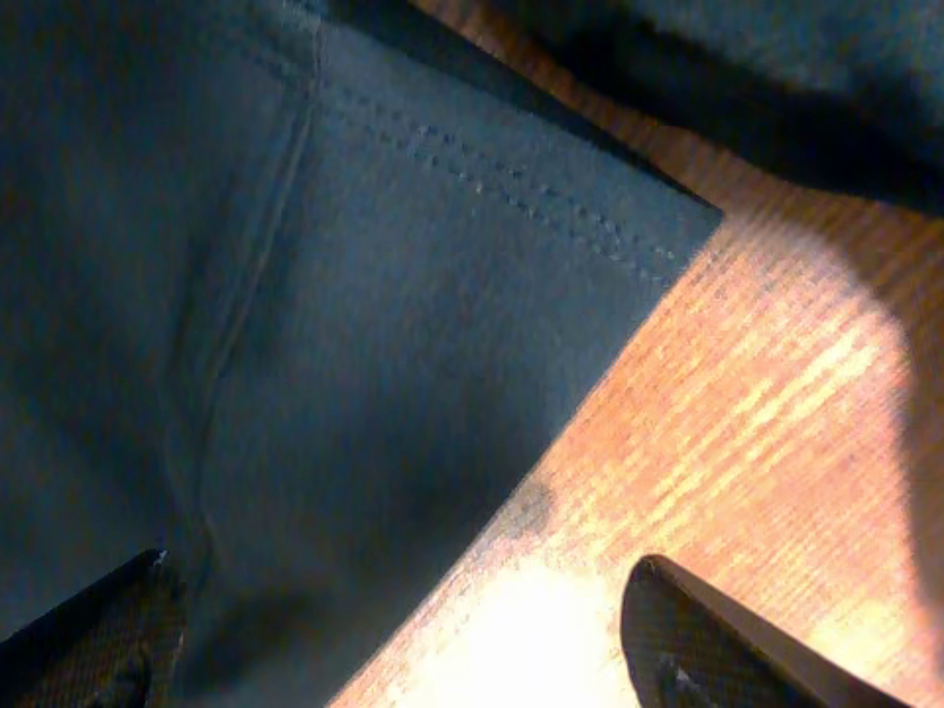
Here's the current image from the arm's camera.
If one sentence says the black garment at <221, 286> is not left of centre and another says the black garment at <221, 286> is not right of centre, which sentence is correct, the first or the second? Return JSON.
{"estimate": "the second"}
Splitting the image down the middle and listing items per half, on which half's list, right or left, does the black fabric at <903, 79> not appear? Return JSON.
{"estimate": "left"}
